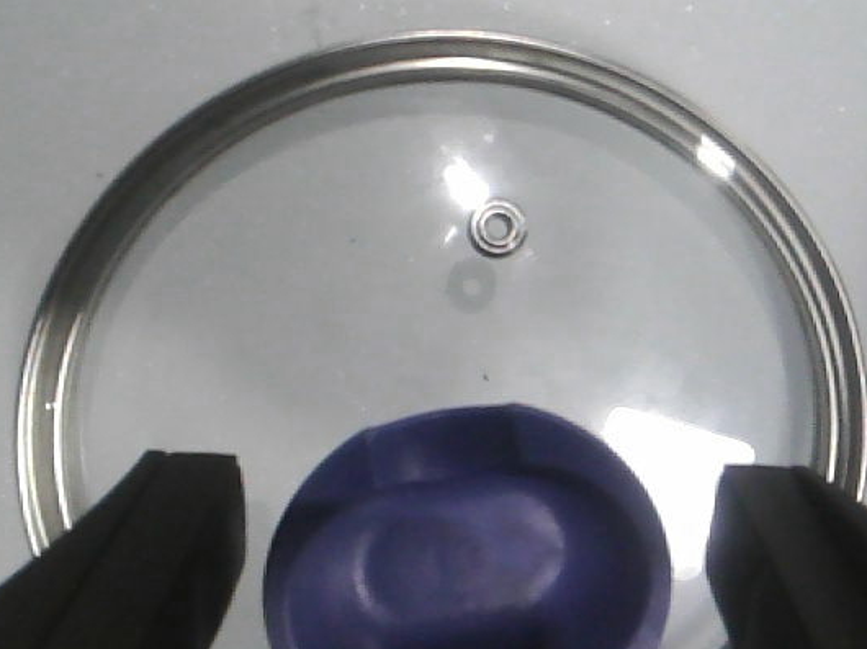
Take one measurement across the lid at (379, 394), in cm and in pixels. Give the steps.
True size ≈ 18.0 cm
Edge pixels: (22, 394), (861, 394)
Size in the image = 861 - 22 = 839 px
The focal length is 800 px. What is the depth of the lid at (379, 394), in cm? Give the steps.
Distance = focal length · true size / size in the image = 800 · 18.0 / 839 = 17.2 cm
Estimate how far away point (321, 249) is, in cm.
16.6
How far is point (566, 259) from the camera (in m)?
0.17
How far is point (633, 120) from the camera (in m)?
0.17
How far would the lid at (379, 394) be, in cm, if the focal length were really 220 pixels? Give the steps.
Distance = focal length · true size / size in the image = 220 · 18.0 / 839 = 4.7 cm
